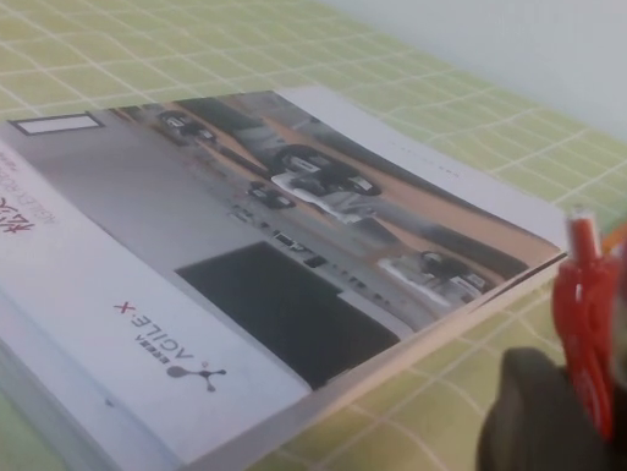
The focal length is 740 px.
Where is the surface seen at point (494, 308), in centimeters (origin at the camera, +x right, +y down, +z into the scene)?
(8.1, 3.3, 32.9)

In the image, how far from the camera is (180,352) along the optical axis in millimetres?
241

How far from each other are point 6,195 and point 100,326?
0.09 m

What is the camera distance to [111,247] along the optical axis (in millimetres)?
285

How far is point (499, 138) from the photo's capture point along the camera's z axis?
1.934 ft

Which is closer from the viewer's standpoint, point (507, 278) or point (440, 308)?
point (440, 308)

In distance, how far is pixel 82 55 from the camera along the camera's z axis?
0.53 metres

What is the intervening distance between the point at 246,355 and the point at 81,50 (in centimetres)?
36.9

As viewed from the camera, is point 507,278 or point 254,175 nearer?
point 507,278

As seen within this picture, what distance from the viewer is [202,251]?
0.30 m

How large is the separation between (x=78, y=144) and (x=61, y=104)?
4.60 inches

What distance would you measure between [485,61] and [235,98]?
0.35 metres

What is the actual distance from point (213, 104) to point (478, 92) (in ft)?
1.08

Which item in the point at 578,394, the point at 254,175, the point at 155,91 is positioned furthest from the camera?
the point at 155,91

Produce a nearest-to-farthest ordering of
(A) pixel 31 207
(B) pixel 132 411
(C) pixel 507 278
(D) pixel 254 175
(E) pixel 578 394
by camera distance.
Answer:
(E) pixel 578 394, (B) pixel 132 411, (A) pixel 31 207, (C) pixel 507 278, (D) pixel 254 175

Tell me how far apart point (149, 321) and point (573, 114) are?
1.747 ft

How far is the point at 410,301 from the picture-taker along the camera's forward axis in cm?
30.0

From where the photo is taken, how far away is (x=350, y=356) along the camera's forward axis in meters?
0.26

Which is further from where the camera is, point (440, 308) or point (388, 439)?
point (440, 308)

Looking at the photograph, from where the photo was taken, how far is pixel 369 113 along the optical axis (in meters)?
0.57

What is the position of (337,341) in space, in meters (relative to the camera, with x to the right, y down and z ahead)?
(0.009, 0.039, 0.266)

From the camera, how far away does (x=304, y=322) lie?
0.890 feet

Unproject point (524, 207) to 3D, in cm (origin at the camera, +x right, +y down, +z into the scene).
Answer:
(11.6, -1.5, 40.9)
